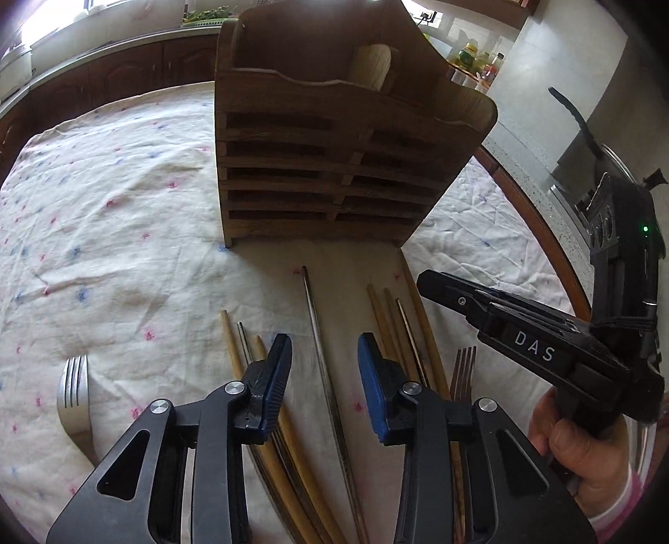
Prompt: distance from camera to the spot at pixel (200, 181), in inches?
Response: 7.5 inches

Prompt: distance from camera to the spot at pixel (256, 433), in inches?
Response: 2.6 inches

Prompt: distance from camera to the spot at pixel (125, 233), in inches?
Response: 5.9 inches

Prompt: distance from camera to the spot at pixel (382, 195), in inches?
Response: 6.0 inches

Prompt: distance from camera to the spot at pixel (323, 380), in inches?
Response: 5.4 inches

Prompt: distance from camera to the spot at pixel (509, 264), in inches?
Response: 9.6 inches

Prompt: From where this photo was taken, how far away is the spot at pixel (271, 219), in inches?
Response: 6.1 inches

